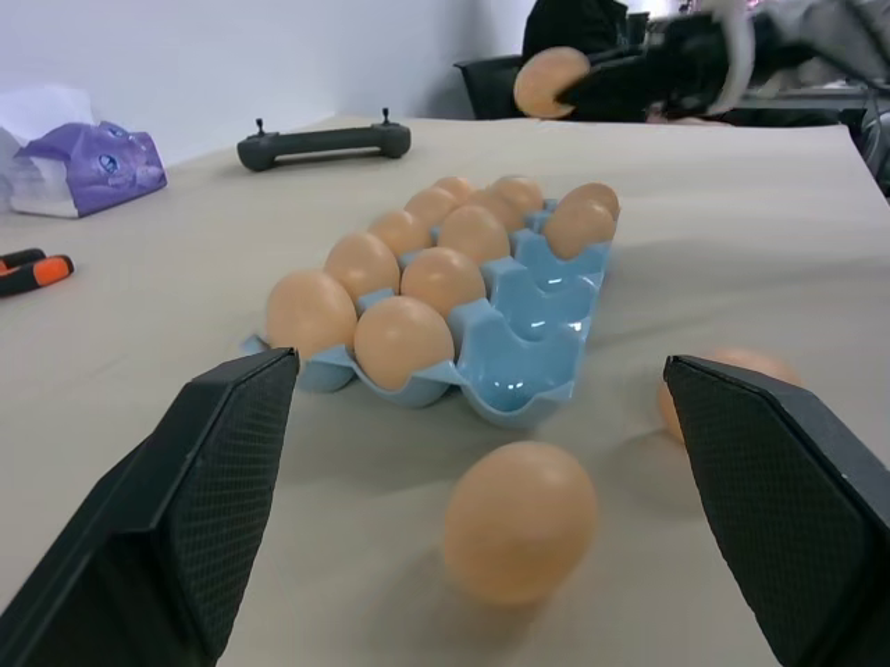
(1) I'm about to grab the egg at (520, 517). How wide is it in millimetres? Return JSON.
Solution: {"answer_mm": 46}
